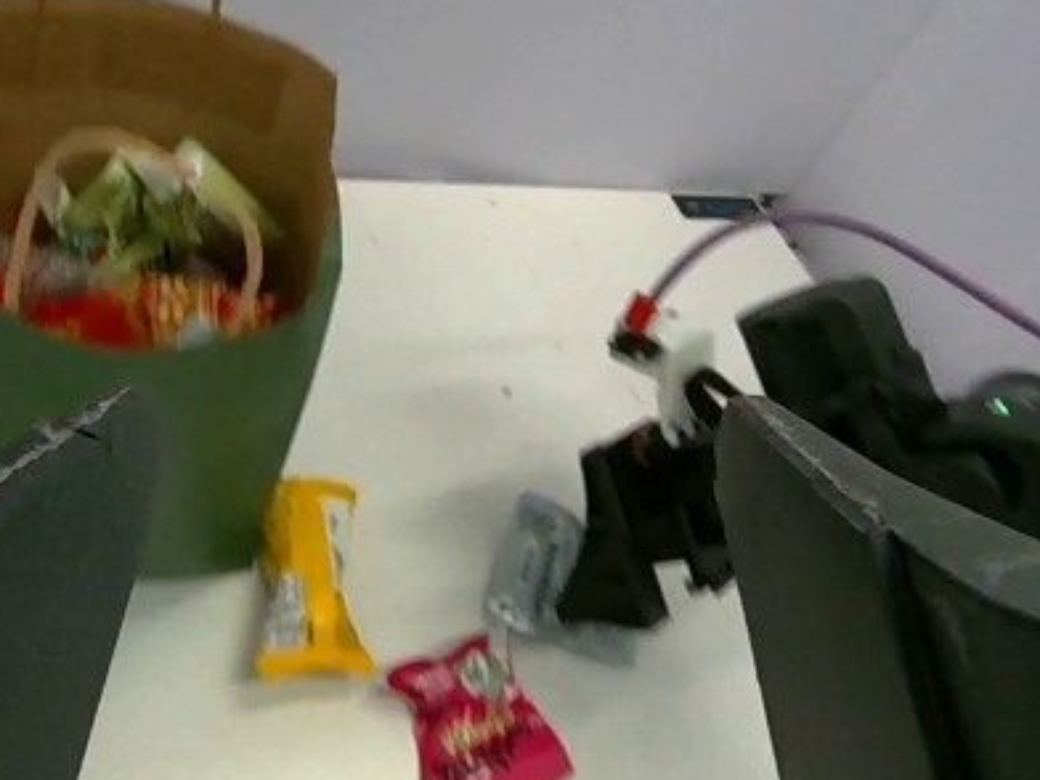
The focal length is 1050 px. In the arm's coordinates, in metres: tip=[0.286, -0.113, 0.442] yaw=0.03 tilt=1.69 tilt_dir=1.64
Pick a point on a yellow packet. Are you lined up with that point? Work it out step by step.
Yellow packet: at (309, 577)
Going straight down, the gripper lands: below the image
Gap right in the image ≈ 0.064 m
Gap up in the image ≈ 0.208 m
Image right, in the arm's axes = (cos(yaw), sin(yaw)) = (cos(0.03), sin(0.03)) = (1.000, 0.030)
Image up, in the arm's axes = (-sin(yaw), cos(yaw)) = (-0.030, 1.000)
Move = gap right · image right + gap up · image up = 0.064 · (1.000, 0.030) + 0.208 · (-0.030, 1.000) = (0.058, 0.210) m
Goal = tip + move = (0.286, -0.113) + (0.058, 0.210) = (0.344, 0.097) m
Distance to move = √(0.058² + 0.210²) = 0.218 m
Lined up (within 0.02 m)? 0.218 ≥ 0.02, so no
